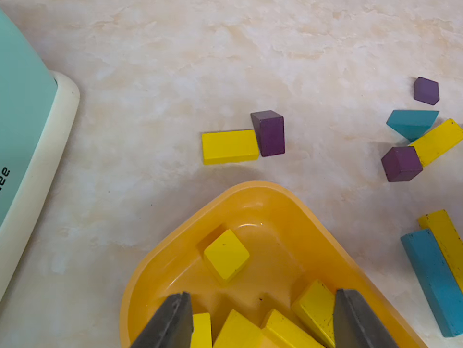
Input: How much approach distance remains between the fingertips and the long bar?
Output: Approximately 0.178 m.
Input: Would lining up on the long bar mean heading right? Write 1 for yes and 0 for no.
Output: 1
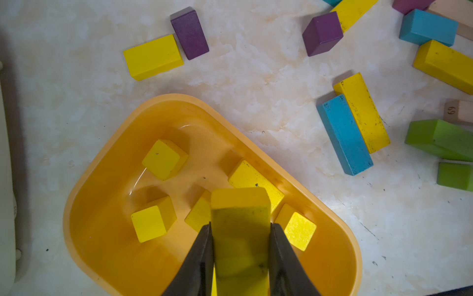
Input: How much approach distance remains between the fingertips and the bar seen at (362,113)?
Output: Approximately 0.132 m.
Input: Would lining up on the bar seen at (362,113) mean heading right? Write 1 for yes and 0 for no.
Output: 1
